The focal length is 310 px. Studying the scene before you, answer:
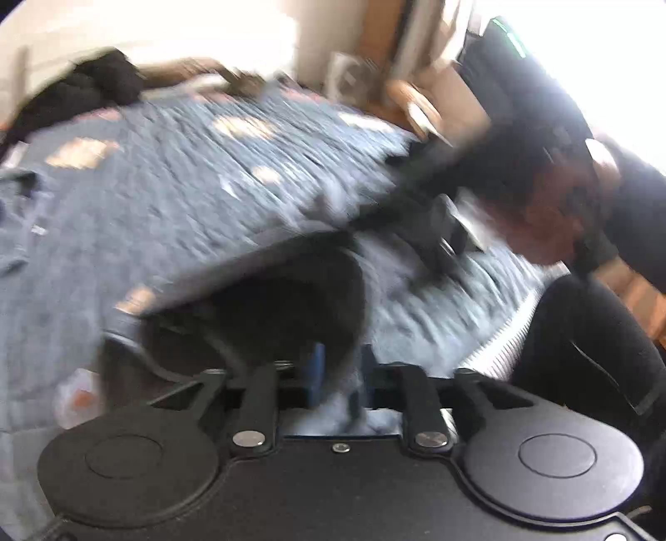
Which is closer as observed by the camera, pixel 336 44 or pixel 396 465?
pixel 396 465

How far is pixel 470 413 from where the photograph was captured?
70mm

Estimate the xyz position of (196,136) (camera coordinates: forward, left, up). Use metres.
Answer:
(0.734, 0.399, 0.380)

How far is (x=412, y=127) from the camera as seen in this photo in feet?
4.728

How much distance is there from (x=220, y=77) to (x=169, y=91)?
1.056 feet

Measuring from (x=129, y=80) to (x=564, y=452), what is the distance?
5.028ft

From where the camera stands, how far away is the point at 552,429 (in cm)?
5.4

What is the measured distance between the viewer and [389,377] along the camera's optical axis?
0.098m

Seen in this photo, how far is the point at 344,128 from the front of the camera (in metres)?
1.010

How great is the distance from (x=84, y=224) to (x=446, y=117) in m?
1.912

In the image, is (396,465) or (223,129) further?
(223,129)

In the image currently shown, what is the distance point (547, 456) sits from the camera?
0.046 meters

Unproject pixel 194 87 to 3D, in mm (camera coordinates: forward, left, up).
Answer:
(1179, 702, 898)

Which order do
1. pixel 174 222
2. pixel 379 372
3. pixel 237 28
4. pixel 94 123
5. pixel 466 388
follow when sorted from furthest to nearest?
1. pixel 237 28
2. pixel 94 123
3. pixel 174 222
4. pixel 379 372
5. pixel 466 388

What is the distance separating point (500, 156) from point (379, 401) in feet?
0.436

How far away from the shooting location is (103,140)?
0.633m

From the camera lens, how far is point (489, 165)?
5.67 inches
